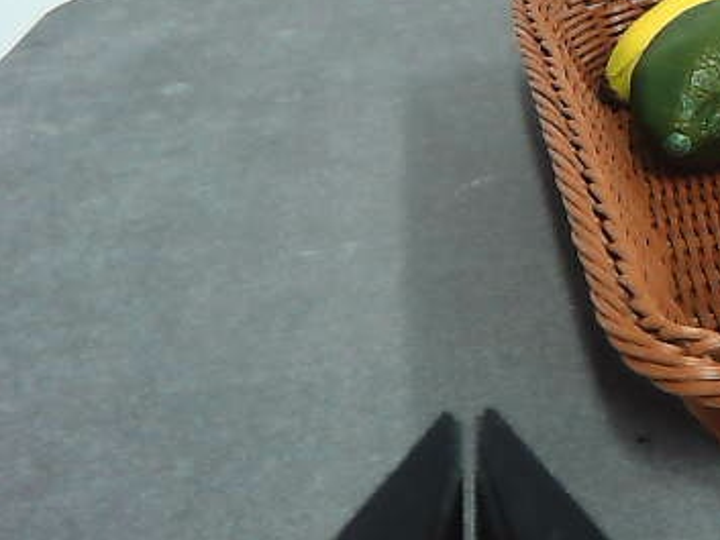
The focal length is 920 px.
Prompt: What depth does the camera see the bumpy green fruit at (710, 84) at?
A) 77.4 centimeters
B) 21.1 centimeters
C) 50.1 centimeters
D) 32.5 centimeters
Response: D

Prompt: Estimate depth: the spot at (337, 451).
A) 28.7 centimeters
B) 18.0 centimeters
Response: A

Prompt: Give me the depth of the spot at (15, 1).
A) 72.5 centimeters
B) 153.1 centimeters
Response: A

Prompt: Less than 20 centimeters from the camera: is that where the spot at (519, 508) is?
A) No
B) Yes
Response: B

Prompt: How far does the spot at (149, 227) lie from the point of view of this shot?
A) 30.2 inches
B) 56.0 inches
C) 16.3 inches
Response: C

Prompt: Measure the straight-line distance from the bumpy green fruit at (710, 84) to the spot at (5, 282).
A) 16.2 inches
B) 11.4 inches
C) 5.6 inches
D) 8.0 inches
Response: B

